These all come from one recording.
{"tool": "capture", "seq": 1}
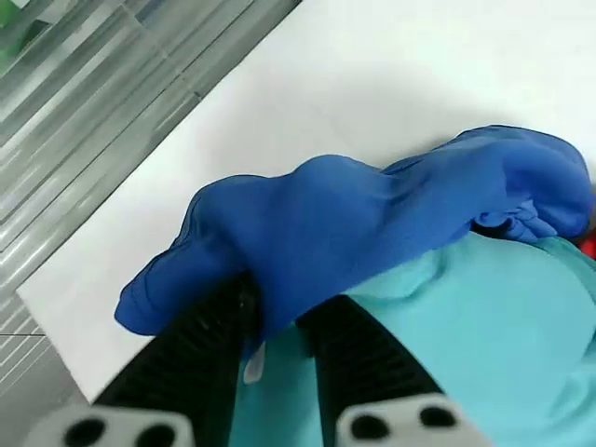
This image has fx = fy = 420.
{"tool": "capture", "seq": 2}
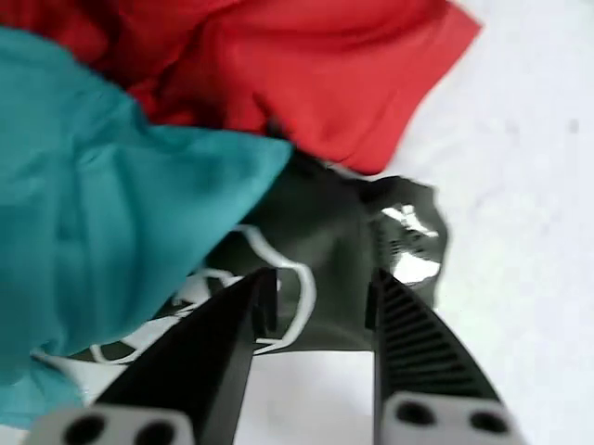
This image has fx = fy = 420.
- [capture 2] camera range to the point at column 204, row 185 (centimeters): 14.8
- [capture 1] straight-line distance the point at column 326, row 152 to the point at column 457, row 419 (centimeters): 27.8
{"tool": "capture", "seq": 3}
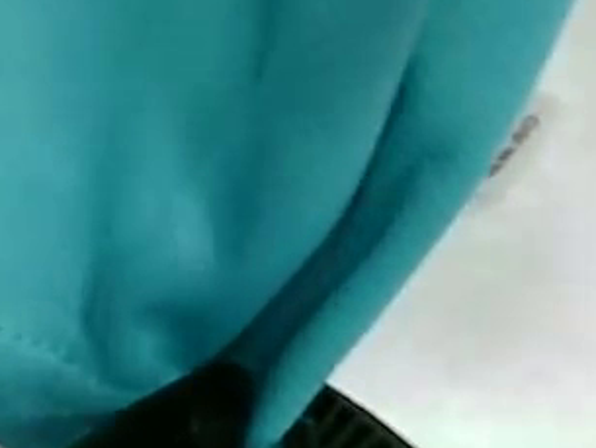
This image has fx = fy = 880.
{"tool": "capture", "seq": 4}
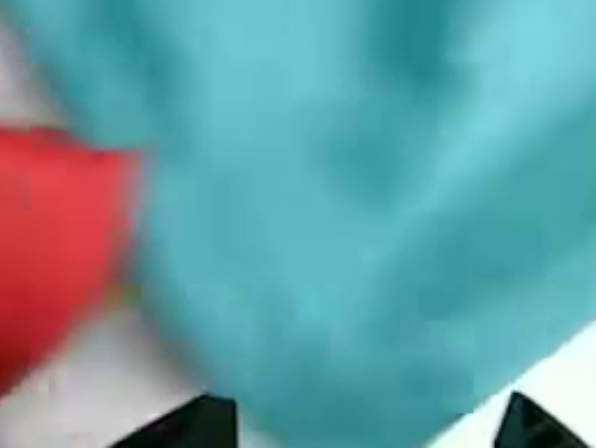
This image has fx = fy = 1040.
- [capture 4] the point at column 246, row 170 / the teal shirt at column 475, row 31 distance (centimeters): 3.8
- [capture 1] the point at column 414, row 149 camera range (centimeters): 31.9
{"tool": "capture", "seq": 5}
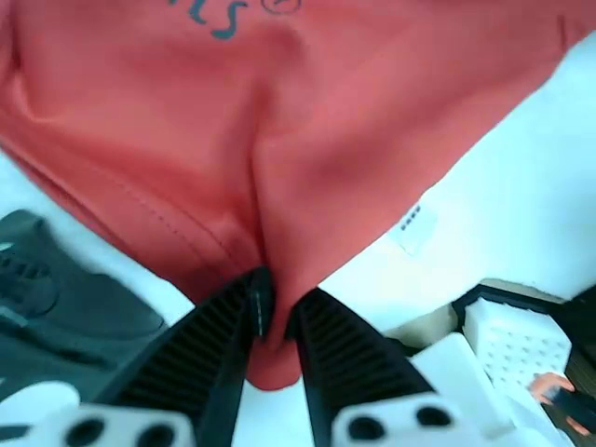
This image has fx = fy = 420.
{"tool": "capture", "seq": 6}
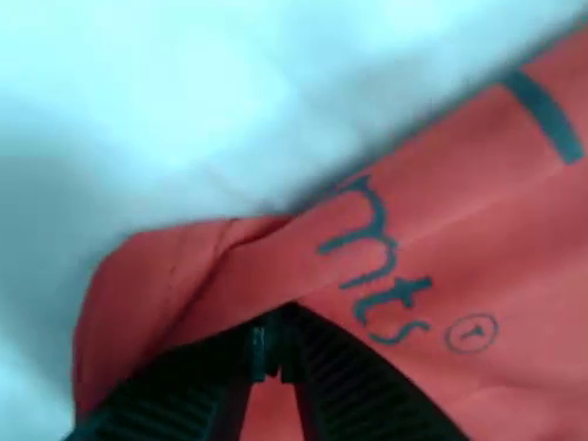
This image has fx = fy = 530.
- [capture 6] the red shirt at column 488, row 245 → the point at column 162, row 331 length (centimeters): 8.0
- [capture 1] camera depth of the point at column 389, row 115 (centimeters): 33.0
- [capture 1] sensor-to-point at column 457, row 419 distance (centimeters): 7.6
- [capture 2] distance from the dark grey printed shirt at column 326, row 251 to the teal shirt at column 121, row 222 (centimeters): 7.4
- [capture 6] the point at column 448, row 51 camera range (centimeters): 10.3
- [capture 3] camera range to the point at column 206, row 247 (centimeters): 12.7
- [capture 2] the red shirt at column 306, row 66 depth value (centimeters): 13.9
